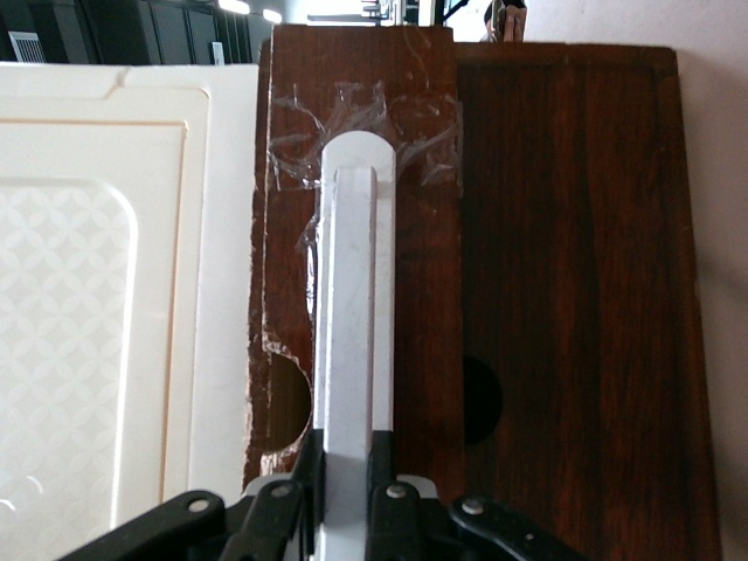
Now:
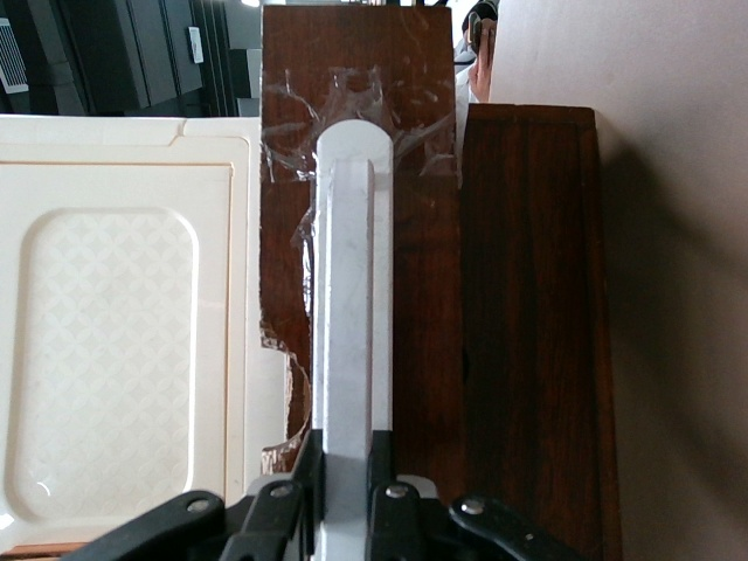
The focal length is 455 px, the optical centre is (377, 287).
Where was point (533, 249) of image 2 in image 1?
[593, 238]
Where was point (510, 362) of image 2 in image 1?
[560, 397]
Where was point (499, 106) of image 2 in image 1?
[544, 46]
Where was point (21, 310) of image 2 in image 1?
out of view
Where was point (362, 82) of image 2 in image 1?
moved
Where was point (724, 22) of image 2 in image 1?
out of view
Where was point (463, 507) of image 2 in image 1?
on the gripper
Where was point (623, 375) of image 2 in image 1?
[732, 421]
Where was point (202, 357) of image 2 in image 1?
[136, 379]
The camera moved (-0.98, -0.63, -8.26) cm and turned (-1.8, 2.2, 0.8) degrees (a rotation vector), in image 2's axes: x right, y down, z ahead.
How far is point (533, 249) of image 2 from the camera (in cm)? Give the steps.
In image 1: (593, 238)
Lens distortion: small
Corrected for the turn = (593, 238) rotated by (1.8, -2.2, -0.8) degrees = (572, 222)
Shift in x = 572 - 533 = 39 px
Pixels from centre = 572 - 377 = 195 px
Depth = (focal length * move right - pixels from centre * move ahead) / shift = (455 * (-0.98) - 195 * (-8.26)) / 39 = (-445.9 - (-1610.7)) / 39 = 1164.8 / 39 = 29.9 cm
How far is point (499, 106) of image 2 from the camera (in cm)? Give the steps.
In image 1: (544, 46)
Lens distortion: small
Corrected for the turn = (544, 46) rotated by (1.8, -2.2, -0.8) degrees = (524, 29)
Shift in y = 29 - 106 = -77 px
Pixels from centre = 29 - 287 = -258 px
Depth = (focal length * move down - pixels from centre * move ahead) / shift = (455 * (-0.63) - (-258) * (-8.26)) / (-77) = (-286.65 - 2131.08) / (-77) = -2417.73 / (-77) = 31.4 cm
